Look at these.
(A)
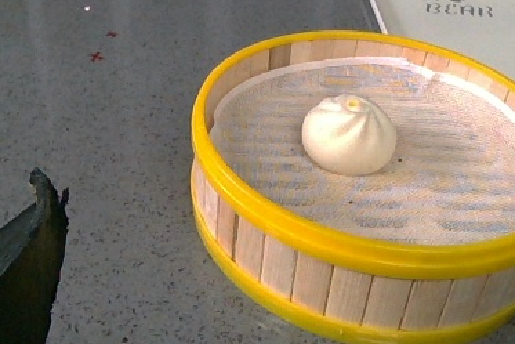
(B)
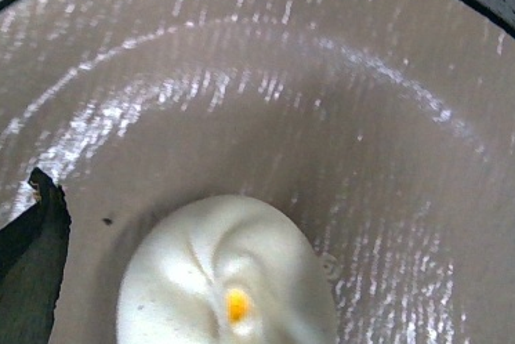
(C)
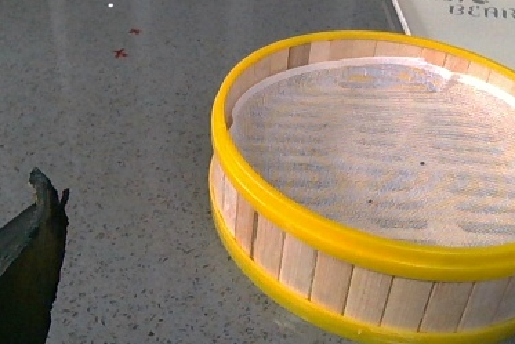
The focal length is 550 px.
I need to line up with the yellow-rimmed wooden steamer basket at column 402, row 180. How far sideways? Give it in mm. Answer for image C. 90 right
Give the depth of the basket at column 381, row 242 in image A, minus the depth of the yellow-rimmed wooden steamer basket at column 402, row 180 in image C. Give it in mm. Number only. -98
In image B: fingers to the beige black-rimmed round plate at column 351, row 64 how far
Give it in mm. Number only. 87
